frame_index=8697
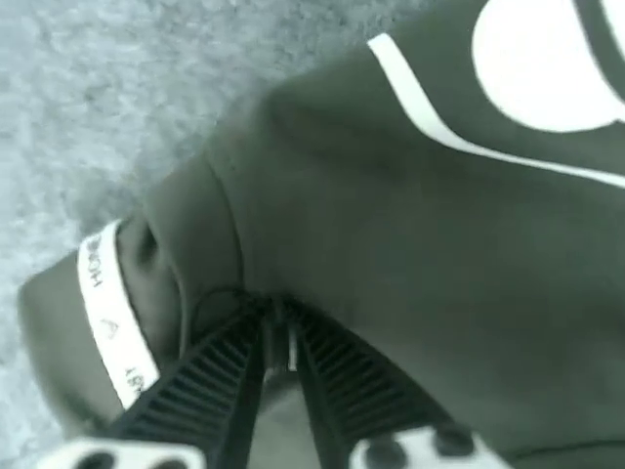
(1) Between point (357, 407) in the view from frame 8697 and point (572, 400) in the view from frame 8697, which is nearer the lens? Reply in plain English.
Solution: In the depth comparison of point (572, 400) in the view from frame 8697 and point (357, 407) in the view from frame 8697, the closer one is point (357, 407) in the view from frame 8697.
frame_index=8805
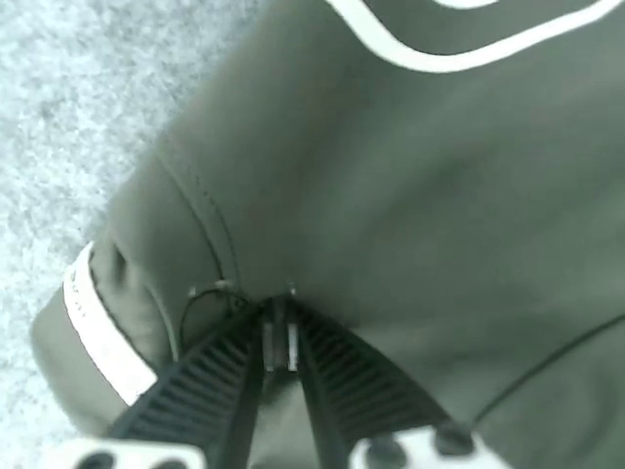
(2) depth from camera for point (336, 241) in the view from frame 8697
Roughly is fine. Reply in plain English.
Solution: Point (336, 241) in the view from frame 8697 sits 11 cm from the camera.
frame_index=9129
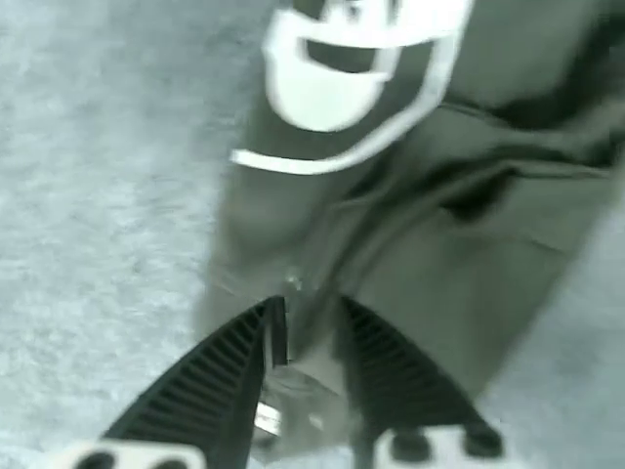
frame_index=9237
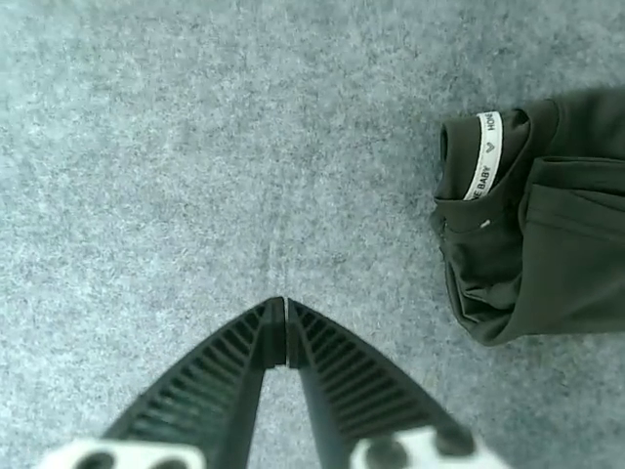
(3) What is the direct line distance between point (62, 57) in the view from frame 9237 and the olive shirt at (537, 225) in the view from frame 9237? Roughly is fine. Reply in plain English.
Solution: The 3D distance between point (62, 57) in the view from frame 9237 and the olive shirt at (537, 225) in the view from frame 9237 comes to 28 cm.
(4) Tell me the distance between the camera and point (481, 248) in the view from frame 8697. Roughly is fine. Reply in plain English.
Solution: The camera sees point (481, 248) in the view from frame 8697 at a depth of 11 cm.
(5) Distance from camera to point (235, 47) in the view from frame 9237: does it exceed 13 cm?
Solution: Yes.
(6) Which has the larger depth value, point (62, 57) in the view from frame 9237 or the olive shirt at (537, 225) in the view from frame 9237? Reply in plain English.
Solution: From the camera's viewpoint, the farther of point (62, 57) in the view from frame 9237 and the olive shirt at (537, 225) in the view from frame 9237 is point (62, 57) in the view from frame 9237.
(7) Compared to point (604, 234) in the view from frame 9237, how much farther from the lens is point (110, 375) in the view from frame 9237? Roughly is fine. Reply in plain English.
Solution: Behind point (604, 234) in the view from frame 9237, at a greater camera distance, sits point (110, 375) in the view from frame 9237, by 5 cm.
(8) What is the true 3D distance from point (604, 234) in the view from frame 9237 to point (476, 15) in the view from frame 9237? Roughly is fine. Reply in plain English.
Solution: Between point (604, 234) in the view from frame 9237 and point (476, 15) in the view from frame 9237, the distance is 14 cm.
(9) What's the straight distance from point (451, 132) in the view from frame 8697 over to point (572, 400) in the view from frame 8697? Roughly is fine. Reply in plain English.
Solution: The distance separating point (451, 132) in the view from frame 8697 and point (572, 400) in the view from frame 8697 is roughly 8 cm.
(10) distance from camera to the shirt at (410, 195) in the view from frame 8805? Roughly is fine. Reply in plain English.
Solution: In camera coordinates, the shirt at (410, 195) in the view from frame 8805 has a depth of 11 cm.
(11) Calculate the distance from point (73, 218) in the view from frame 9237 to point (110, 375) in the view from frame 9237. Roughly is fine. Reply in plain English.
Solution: distance from point (73, 218) in the view from frame 9237 to point (110, 375) in the view from frame 9237 is roughly 10 cm
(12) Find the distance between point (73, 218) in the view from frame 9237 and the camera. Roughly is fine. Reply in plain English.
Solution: From the look of it, point (73, 218) in the view from frame 9237 is 27 cm from the camera.
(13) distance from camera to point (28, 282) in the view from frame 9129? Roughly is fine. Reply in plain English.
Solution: Point (28, 282) in the view from frame 9129 appears at a camera distance of 20 cm.
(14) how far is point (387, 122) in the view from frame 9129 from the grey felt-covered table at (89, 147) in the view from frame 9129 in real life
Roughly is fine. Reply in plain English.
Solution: The real-world distance between the grey felt-covered table at (89, 147) in the view from frame 9129 and point (387, 122) in the view from frame 9129 is approximately 12 cm.
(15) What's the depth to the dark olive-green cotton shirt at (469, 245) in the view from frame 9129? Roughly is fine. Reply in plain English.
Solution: Looking through the camera, the dark olive-green cotton shirt at (469, 245) in the view from frame 9129 is about 16 cm away.
